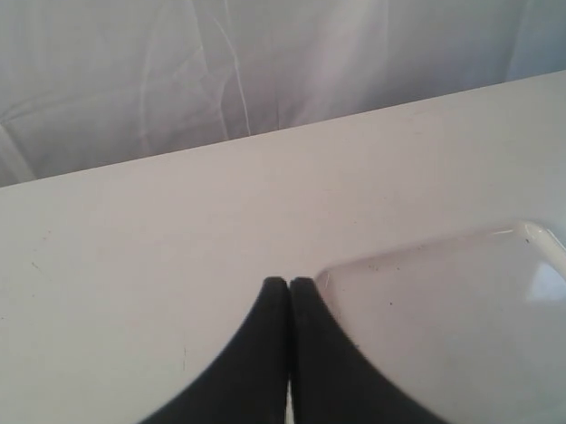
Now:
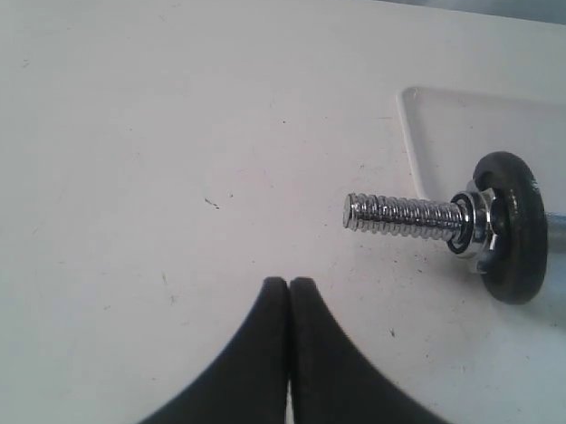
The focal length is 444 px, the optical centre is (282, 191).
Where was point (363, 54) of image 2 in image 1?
[268, 238]
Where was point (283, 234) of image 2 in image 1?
out of view
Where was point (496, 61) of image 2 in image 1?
[394, 190]
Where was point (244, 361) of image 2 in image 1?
on the gripper
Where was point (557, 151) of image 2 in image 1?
[481, 318]
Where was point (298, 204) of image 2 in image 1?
out of view
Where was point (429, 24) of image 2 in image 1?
[320, 157]
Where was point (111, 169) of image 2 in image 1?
out of view
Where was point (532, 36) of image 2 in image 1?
[417, 134]
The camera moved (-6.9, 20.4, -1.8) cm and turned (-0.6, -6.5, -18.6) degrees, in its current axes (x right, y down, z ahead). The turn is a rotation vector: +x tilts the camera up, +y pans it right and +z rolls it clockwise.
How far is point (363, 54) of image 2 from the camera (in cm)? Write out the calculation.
In image 1: (268, 238)
Lens distortion: small
Corrected for the turn = (268, 238) rotated by (0.6, 6.5, 18.6) degrees = (304, 235)
Shift in y = 235 − 54 = 181 px
Pixels from centre = 235 − 191 = 44 px
Depth = (focal length × move down − pixels from centre × move ahead) ÷ shift = (444 × 20.4 − 44 × (-1.8)) ÷ 181 = (9057.6 − (-79.2)) ÷ 181 = 9136.8 ÷ 181 = 50.5 cm
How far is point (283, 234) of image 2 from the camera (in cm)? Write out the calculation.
In image 1: out of view, so can't triangulate
Depth by eye ≈ 28.8 cm
